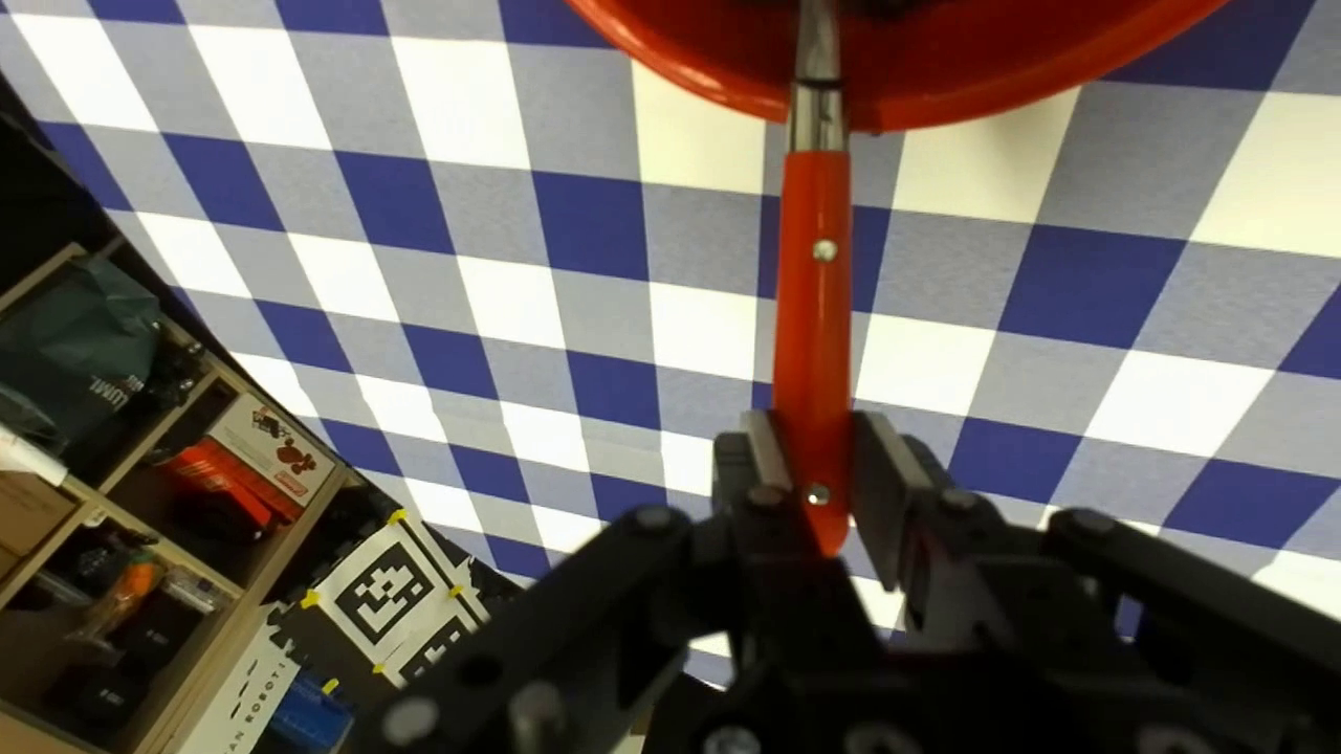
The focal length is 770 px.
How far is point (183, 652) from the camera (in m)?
1.679
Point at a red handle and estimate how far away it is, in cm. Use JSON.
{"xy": [812, 389], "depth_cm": 15.6}
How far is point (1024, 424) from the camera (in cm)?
28.3
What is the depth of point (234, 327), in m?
0.395
